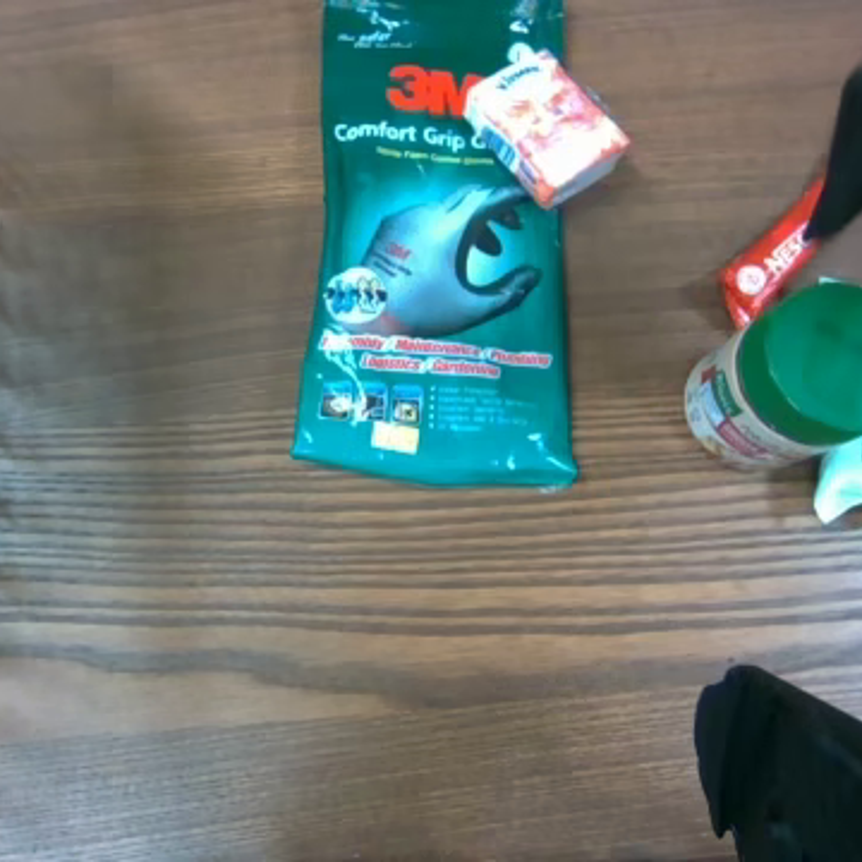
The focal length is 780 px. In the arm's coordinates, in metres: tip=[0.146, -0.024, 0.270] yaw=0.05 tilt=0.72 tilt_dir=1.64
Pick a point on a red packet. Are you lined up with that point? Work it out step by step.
Red packet: at (765, 266)
Spot straight below the gripper: (350, 660)
Gap right in the image ≈ 0.215 m
Gap up in the image ≈ 0.198 m
Image right, in the arm's axes = (cos(yaw), sin(yaw)) = (cos(0.05), sin(0.05)) = (0.999, 0.050)
Image up, in the arm's axes = (-sin(yaw), cos(yaw)) = (-0.050, 0.999)
Move = gap right * image right + gap up * image up = 0.215 * (0.999, 0.050) + 0.198 * (-0.050, 0.999) = (0.205, 0.209) m
Target = tip + move = (0.146, -0.024) + (0.205, 0.209) = (0.351, 0.185) m
Distance to move = sqrt(0.205^2 + 0.209^2) = 0.293 m
Lined up (within 0.02 m)? 0.293 >= 0.02, so no
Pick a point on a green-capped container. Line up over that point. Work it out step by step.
Green-capped container: at (808, 381)
Spot straight below the gripper: (350, 660)
Gap right in the image ≈ 0.184 m
Gap up in the image ≈ 0.110 m
Image right, in the arm's axes = (cos(yaw), sin(yaw)) = (cos(0.05), sin(0.05)) = (0.999, 0.050)
Image up, in the arm's axes = (-sin(yaw), cos(yaw)) = (-0.050, 0.999)
Move = gap right * image right + gap up * image up = 0.184 * (0.999, 0.050) + 0.110 * (-0.050, 0.999) = (0.178, 0.119) m
Target = tip + move = (0.146, -0.024) + (0.178, 0.119) = (0.324, 0.095) m
Distance to move = sqrt(0.178^2 + 0.119^2) = 0.214 m
Lined up already (within 0.02 m)? 0.214 >= 0.02, so no
